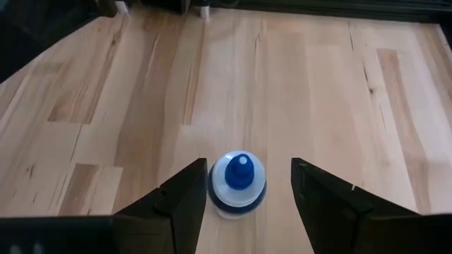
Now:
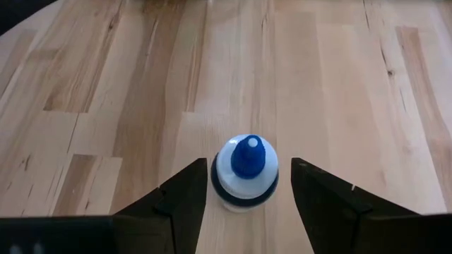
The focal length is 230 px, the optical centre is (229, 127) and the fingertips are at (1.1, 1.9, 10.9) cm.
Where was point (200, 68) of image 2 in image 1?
[197, 84]
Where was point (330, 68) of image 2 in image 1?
[317, 86]
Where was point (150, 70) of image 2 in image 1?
[150, 84]
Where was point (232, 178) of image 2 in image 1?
[225, 188]
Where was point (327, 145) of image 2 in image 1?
[313, 158]
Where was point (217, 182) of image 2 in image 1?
[212, 192]
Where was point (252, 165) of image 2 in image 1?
[242, 179]
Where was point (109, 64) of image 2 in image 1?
[112, 78]
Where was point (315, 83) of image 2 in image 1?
[303, 100]
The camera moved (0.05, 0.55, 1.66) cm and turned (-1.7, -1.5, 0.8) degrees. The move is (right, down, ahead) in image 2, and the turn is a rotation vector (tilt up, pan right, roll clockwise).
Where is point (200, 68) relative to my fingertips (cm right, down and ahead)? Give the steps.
In image 1: (197, 84)
Lens distortion: small
Without the rotation = (197, 84) rotated by (1.7, 1.5, -0.8) degrees = (202, 77)
Shift in y = 77 - 68 = 9 px, too small to triangulate
Depth by eye ≈ 23.3 cm
Right of the camera = (x - centre x) × depth / focal length = (200 - 229) × 23.3 / 230 = -2.9 cm
Down from the camera = (y - centre y) × depth / focal length = (68 - 127) × 23.3 / 230 = -6.0 cm
Offset = (right, down, depth) - fingertips = (-2.9, -6.0, 23.3) - (1.1, 1.9, 10.9) = (-4.0, -7.9, 12.4) cm
Would the fingertips close on that exact spot? no
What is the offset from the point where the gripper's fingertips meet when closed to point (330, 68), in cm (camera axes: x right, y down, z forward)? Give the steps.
In image 1: (317, 86)
Lens distortion: small
Without the rotation = (317, 86) rotated by (1.7, 1.5, -0.8) degrees = (324, 77)
Shift in y = 77 - 68 = 9 px, too small to triangulate
Depth by eye ≈ 23.3 cm
Right of the camera = (x - centre x) × depth / focal length = (330 - 229) × 23.3 / 230 = 10.2 cm
Down from the camera = (y - centre y) × depth / focal length = (68 - 127) × 23.3 / 230 = -6.0 cm
Offset = (right, down, depth) - fingertips = (10.2, -6.0, 23.3) - (1.1, 1.9, 10.9) = (9.1, -7.9, 12.4) cm
Would the fingertips close on that exact spot? no
